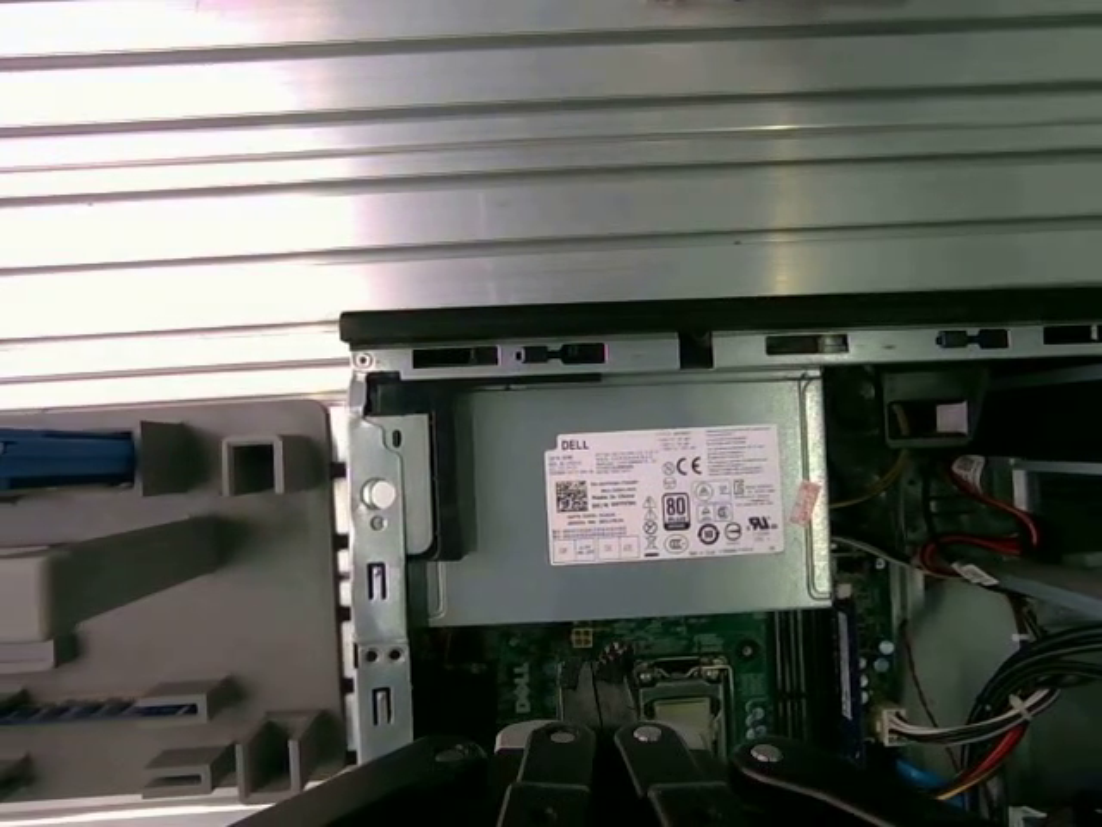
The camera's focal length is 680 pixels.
Input: Taking x to grow rightward, would the offset dx = x_centre - x_object for the grey holder at column 209, row 586 be positive or negative?
Output: positive
Input: If the camera pans left, will the grey holder at column 209, row 586 drift toward the middle of the frame?
Output: yes
